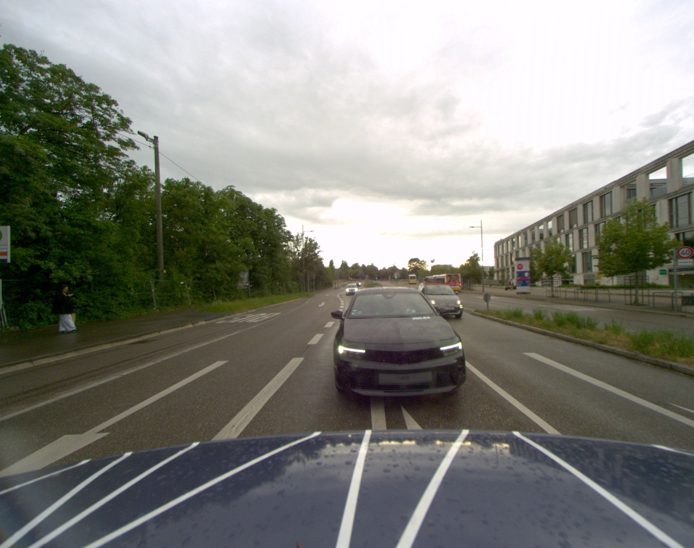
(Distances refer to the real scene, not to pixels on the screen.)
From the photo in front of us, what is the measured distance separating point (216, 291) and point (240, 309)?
811 cm

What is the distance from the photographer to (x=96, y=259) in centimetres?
1397

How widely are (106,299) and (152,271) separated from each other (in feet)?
19.3

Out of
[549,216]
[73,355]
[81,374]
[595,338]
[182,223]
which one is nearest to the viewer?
[81,374]

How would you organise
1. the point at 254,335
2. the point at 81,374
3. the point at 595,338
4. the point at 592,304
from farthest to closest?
1. the point at 592,304
2. the point at 254,335
3. the point at 595,338
4. the point at 81,374

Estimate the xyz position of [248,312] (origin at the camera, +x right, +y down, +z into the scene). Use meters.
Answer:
(-6.20, 2.51, 18.97)

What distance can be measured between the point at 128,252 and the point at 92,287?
2.84 m

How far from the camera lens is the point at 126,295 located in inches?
644

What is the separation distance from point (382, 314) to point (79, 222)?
1426cm

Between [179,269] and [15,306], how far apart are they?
12575mm

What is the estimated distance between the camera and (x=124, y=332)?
11397mm

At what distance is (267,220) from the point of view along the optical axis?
123 feet

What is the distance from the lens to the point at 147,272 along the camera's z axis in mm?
20581

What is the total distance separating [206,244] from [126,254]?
8079 mm

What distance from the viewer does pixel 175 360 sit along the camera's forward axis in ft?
24.3

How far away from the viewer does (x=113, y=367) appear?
7.07 meters

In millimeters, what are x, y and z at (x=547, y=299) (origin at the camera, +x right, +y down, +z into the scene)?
(16673, 2162, 22394)

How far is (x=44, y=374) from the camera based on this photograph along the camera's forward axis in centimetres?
692

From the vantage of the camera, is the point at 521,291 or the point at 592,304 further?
the point at 521,291

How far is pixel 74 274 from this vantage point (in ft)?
42.6

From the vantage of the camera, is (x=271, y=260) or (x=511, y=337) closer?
(x=511, y=337)

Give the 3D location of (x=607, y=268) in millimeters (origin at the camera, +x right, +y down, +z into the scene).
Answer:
(16502, -349, 16909)
